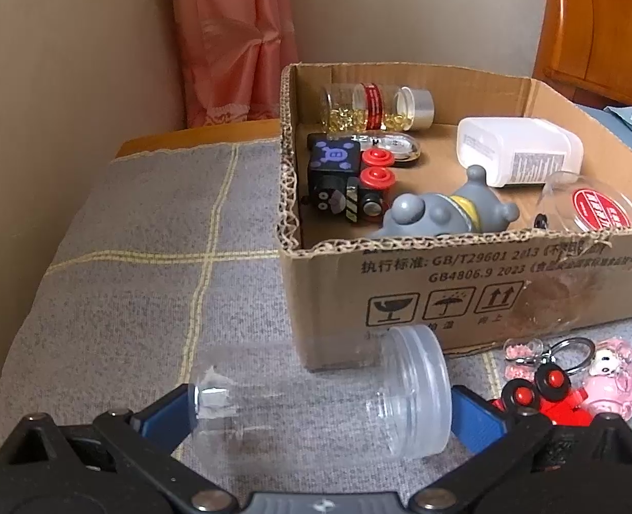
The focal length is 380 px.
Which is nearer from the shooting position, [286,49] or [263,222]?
[263,222]

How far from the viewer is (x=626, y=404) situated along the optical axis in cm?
12.6

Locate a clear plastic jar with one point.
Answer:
(322, 399)

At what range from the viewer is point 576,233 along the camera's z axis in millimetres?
128

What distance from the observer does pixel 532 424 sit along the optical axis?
7.8 cm

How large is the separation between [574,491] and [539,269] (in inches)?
4.12

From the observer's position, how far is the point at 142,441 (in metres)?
0.076

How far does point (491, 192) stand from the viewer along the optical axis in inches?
7.31

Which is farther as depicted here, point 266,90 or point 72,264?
point 266,90

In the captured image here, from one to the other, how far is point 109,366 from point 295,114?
22.2cm

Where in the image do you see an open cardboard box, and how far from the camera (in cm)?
(481,281), 13.7 cm

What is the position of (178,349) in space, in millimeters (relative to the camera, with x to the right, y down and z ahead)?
(-71, 46, 182)

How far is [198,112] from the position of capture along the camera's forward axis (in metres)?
0.730

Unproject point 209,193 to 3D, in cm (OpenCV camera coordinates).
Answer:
(-7.9, -4.8, 27.6)

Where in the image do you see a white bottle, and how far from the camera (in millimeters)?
(517, 151), 224 millimeters

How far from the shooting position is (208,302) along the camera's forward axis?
20.3cm

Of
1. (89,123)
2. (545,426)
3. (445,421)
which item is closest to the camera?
(545,426)

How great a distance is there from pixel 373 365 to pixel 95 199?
0.889 ft

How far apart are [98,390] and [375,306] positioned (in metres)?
0.143

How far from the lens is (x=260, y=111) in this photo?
2.358ft
